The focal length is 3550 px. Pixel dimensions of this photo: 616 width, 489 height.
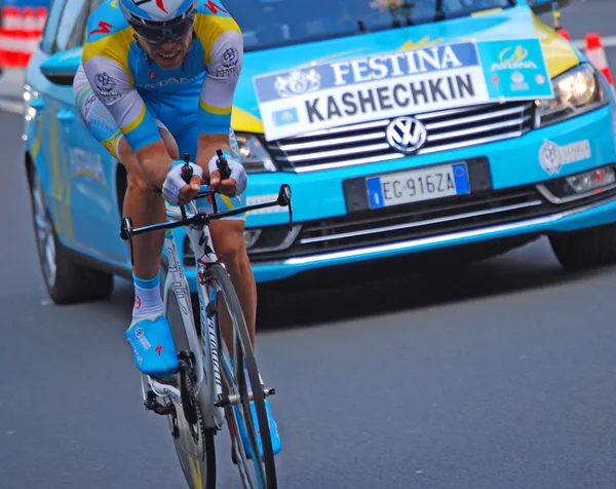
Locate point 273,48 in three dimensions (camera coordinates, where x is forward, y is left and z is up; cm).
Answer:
(1702, 16, 94)

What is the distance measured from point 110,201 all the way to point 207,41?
696 cm

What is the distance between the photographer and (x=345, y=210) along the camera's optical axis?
51.8ft

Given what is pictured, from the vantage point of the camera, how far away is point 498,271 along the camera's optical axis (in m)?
18.5

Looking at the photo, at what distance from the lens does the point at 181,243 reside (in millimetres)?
16016

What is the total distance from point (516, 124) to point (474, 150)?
1.22 feet

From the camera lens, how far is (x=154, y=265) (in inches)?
442

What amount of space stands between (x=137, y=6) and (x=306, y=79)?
680cm

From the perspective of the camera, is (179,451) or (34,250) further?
(34,250)

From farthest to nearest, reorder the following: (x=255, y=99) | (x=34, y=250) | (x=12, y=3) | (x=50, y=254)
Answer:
(x=12, y=3)
(x=34, y=250)
(x=50, y=254)
(x=255, y=99)

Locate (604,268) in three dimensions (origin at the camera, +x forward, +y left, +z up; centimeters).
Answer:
(1772, -148, -12)

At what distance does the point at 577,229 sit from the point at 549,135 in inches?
24.6

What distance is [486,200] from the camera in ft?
53.2

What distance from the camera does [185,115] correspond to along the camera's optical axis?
11102 millimetres

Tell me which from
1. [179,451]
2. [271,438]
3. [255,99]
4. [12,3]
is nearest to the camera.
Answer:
[271,438]

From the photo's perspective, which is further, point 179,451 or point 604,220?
point 604,220

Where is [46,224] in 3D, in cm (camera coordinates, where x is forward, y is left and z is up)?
(2019, 149, 11)

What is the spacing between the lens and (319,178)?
15.8 meters

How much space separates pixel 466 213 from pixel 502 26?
4.62 feet

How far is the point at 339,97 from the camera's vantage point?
16234mm

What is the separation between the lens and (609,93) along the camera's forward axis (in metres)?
17.2

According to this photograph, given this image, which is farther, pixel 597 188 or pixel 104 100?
pixel 597 188

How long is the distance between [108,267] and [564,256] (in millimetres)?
2298
